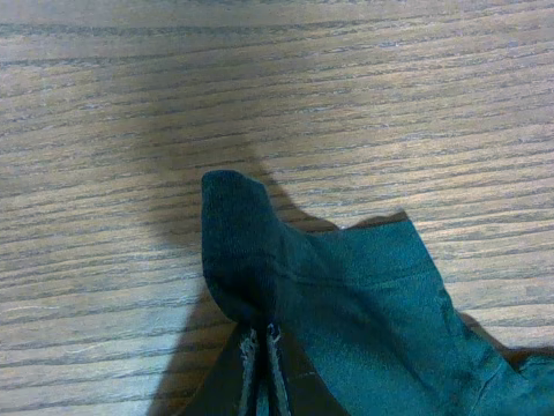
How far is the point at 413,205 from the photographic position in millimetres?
171

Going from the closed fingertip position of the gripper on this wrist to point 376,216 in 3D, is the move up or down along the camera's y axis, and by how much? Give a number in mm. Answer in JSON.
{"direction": "up", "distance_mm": 30}

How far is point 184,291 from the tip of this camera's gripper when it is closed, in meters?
0.079

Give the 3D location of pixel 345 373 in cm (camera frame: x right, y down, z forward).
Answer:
(3.1, 7.4, 16.9)

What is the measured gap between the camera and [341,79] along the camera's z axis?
16.7cm

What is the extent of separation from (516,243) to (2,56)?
0.797 feet

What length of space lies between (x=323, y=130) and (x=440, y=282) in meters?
0.086

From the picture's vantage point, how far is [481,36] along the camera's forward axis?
17.1 cm

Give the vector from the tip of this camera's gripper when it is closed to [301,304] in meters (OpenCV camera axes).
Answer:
(0.015, 0.008, 0.070)

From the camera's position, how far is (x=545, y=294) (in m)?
0.178

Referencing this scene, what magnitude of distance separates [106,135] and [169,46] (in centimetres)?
4.7

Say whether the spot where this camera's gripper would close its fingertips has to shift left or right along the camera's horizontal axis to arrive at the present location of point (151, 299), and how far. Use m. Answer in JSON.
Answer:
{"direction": "left", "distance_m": 0.051}

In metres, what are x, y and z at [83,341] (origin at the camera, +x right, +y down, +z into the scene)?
(-0.086, 0.059, 0.162)

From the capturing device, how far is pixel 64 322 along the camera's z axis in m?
0.161

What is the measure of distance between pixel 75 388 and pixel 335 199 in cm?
14.3

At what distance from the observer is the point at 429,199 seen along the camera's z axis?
0.172 m

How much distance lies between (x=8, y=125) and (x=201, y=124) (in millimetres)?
83

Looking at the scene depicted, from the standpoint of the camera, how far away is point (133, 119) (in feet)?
0.525

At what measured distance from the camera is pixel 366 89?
0.168m

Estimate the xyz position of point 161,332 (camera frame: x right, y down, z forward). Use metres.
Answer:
(-0.052, 0.055, 0.165)

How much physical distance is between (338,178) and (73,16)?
0.134 m

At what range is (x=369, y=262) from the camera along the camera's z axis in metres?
0.165
